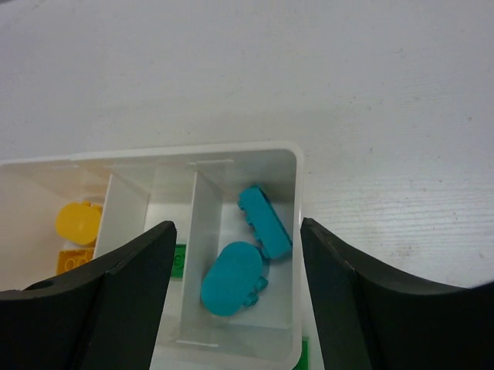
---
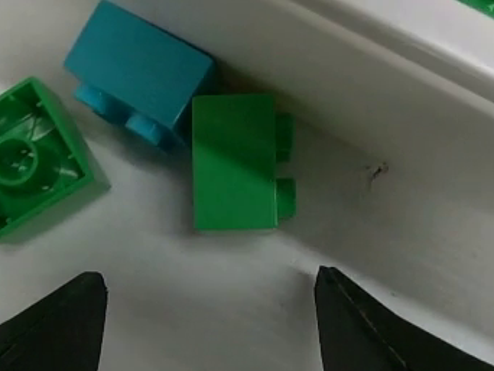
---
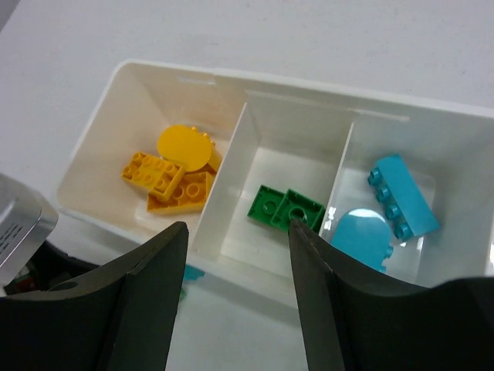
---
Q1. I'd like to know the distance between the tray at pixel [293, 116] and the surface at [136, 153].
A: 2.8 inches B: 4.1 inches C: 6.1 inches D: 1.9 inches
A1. C: 6.1 inches

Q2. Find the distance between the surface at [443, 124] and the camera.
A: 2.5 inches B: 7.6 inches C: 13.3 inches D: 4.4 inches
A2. B: 7.6 inches

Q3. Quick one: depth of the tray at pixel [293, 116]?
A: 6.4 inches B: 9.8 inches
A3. B: 9.8 inches

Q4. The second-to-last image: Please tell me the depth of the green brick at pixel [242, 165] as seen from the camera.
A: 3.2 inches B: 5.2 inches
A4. B: 5.2 inches

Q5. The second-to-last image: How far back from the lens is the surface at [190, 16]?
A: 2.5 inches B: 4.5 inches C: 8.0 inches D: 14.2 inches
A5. B: 4.5 inches

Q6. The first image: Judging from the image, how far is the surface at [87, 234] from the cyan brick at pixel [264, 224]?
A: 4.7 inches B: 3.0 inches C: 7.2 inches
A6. C: 7.2 inches

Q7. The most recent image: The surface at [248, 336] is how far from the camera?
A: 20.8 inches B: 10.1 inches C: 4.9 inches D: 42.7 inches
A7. B: 10.1 inches

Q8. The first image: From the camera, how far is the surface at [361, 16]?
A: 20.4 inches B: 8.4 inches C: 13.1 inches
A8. C: 13.1 inches

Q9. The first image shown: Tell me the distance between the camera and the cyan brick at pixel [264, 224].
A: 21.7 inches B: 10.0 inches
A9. B: 10.0 inches

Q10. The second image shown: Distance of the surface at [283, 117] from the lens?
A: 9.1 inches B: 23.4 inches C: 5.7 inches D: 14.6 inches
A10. C: 5.7 inches

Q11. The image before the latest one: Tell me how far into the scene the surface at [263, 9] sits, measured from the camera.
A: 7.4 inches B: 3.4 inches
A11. B: 3.4 inches

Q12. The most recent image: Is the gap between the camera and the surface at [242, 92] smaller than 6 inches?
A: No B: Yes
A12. A: No

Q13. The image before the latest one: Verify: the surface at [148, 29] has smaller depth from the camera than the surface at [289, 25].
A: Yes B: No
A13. B: No

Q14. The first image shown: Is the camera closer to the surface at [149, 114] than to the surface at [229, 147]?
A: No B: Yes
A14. A: No

